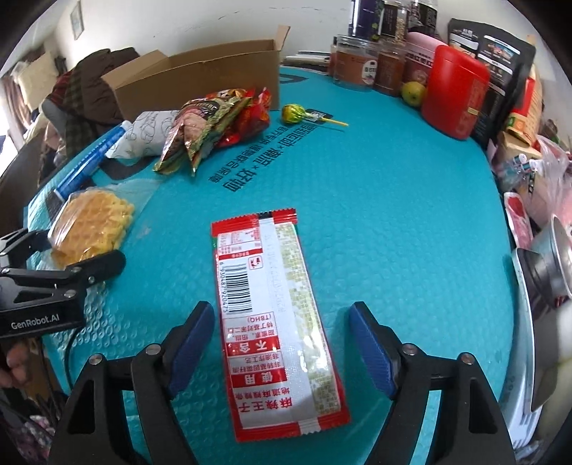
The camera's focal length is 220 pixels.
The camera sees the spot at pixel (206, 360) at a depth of 103 millimeters.
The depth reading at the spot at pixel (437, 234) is 146 millimeters.
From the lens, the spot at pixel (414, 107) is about 293 millimeters away.
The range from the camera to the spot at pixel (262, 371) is 95 millimeters.
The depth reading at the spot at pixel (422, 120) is 268 millimeters.
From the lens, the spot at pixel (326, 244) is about 142 millimeters away.
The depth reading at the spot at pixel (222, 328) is 109 millimeters.
